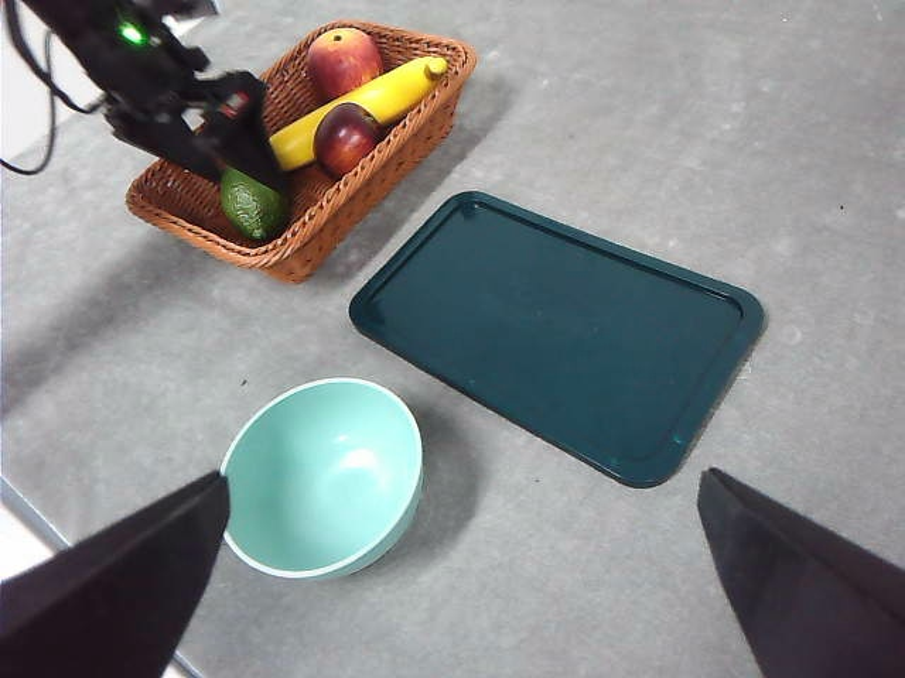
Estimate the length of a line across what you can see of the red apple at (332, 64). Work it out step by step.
Actual size: about 6.9 cm
Edge pixels: (309, 77), (374, 42)
Size in pixels = sqrt((374 - 309)^2 + (77 - 42)^2) = 74 px
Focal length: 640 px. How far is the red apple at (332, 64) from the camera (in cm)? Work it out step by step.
Depth = focal length * actual size / size in pixels = 640 * 6.9 / 74 = 59.7 cm
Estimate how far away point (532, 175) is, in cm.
54.9
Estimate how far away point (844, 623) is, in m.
0.082
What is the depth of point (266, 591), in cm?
38.3
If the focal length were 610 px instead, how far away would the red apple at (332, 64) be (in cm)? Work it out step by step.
Depth = focal length * actual size / size in pixels = 610 * 6.9 / 74 = 56.9 cm
